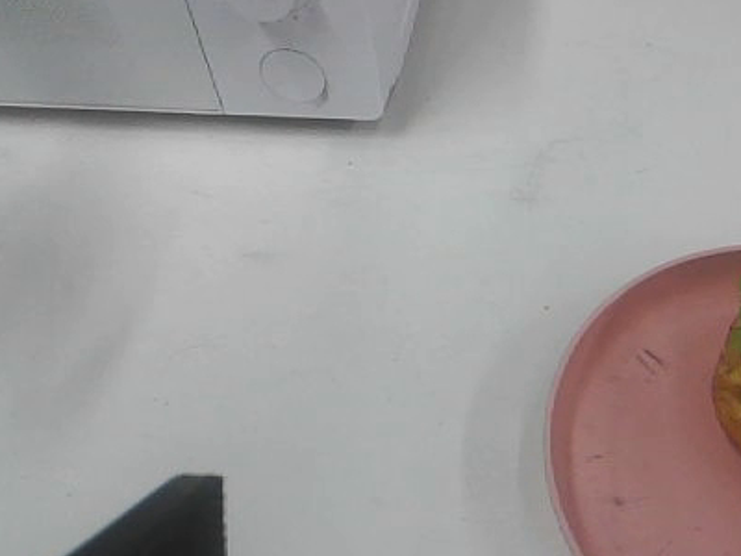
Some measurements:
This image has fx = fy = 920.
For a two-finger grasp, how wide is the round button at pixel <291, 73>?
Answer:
That'd be about 1.4 inches.
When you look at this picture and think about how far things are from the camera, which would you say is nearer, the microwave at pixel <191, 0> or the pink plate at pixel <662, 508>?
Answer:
It looks like the pink plate is nearer.
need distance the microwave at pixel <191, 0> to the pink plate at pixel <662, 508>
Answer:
Just about 13.2 inches.
